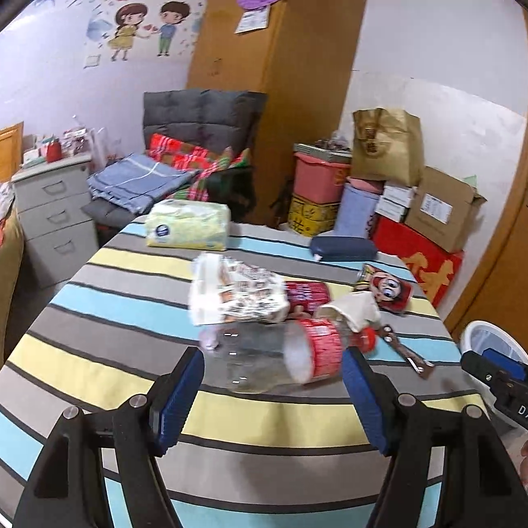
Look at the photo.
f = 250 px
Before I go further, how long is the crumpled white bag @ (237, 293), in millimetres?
85 mm
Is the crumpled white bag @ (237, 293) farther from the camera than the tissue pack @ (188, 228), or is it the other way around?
the tissue pack
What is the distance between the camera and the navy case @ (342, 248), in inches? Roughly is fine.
17 in
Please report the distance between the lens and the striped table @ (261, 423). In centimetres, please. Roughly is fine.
18 cm
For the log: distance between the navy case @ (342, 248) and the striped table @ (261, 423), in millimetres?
338 mm
